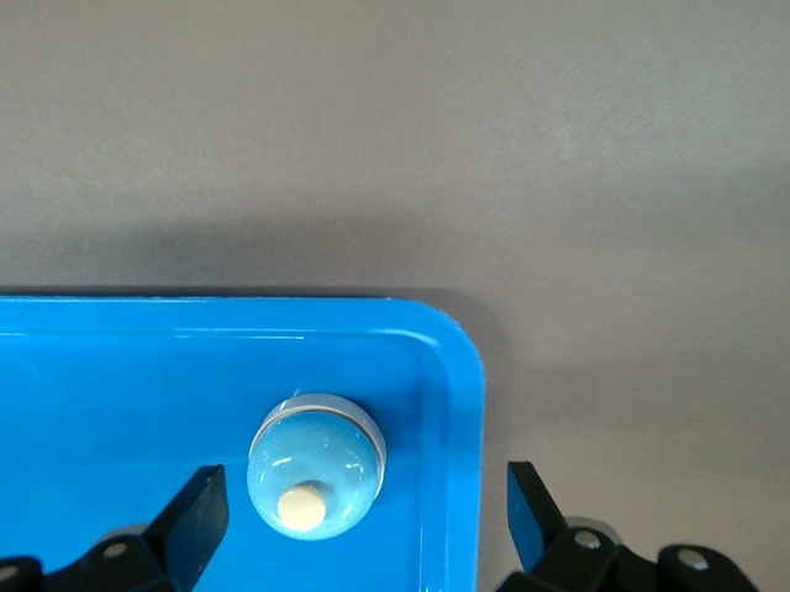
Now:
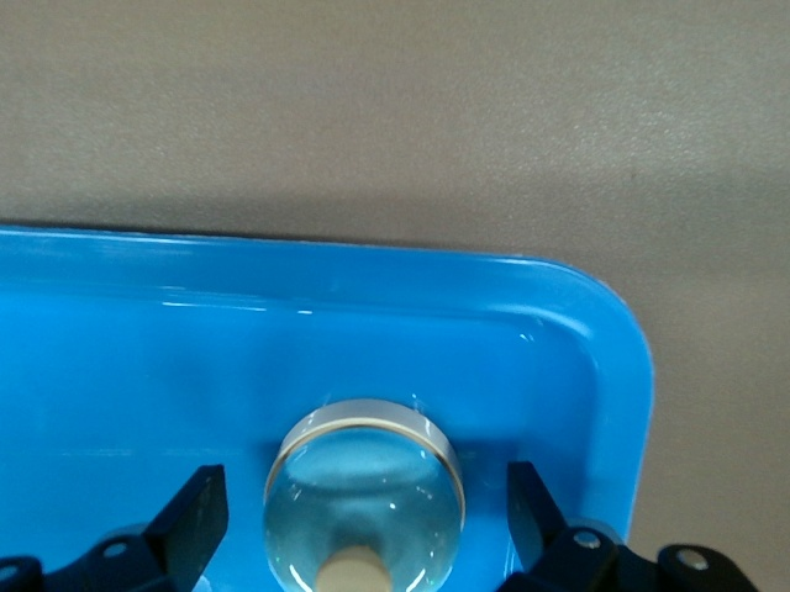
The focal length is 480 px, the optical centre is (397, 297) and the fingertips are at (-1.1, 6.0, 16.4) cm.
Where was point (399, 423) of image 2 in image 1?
[335, 408]
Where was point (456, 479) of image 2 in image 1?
[376, 444]
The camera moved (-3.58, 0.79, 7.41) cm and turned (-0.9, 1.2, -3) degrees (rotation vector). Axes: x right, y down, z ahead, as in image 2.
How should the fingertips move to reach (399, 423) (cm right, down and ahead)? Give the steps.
Same point in image 1: (335, 408)
Lens distortion: small
Without the rotation = (335, 408) rotated by (0.9, -1.2, 3) degrees = (319, 397)
Disparity in x = 319 − 399 = -80 px
Pixels from centre = 319 − 397 = -78 px
Depth = (focal length × move right − pixels from centre × move ahead) / disparity = (480 × (-3.58) − (-78) × 7.41) / (-80) = (-1718.4 − (-577.98)) / (-80) = -1140.42 / (-80) = 14.3 cm
Right of the camera = (x − centre x) × depth / focal length = (399 − 397) × 14.3 / 480 = 0.1 cm
Down from the camera = (y − centre y) × depth / focal length = (423 − 297) × 14.3 / 480 = 3.8 cm
From the fingertips = (right, down, depth) − fingertips = (0.1, 3.8, 14.3) − (-1.1, 6.0, 16.4) = (1.2, -2.2, -2.1) cm
Would closing now pinch that exact spot? no
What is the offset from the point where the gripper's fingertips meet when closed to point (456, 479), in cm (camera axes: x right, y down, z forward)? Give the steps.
Same point in image 1: (376, 444)
Lens distortion: small
Without the rotation = (376, 444) rotated by (0.9, -1.2, 3) degrees = (359, 434)
Disparity in x = 359 − 456 = -97 px
Pixels from centre = 359 − 397 = -38 px
Depth = (focal length × move right − pixels from centre × move ahead) / disparity = (480 × (-3.58) − (-38) × 7.41) / (-97) = (-1718.4 − (-281.58)) / (-97) = -1436.82 / (-97) = 14.8 cm
Right of the camera = (x − centre x) × depth / focal length = (456 − 397) × 14.8 / 480 = 1.8 cm
Down from the camera = (y − centre y) × depth / focal length = (479 − 297) × 14.8 / 480 = 5.6 cm
From the fingertips = (right, down, depth) − fingertips = (1.8, 5.6, 14.8) − (-1.1, 6.0, 16.4) = (2.9, -0.4, -1.6) cm
Would closing now pinch that exact spot? maybe
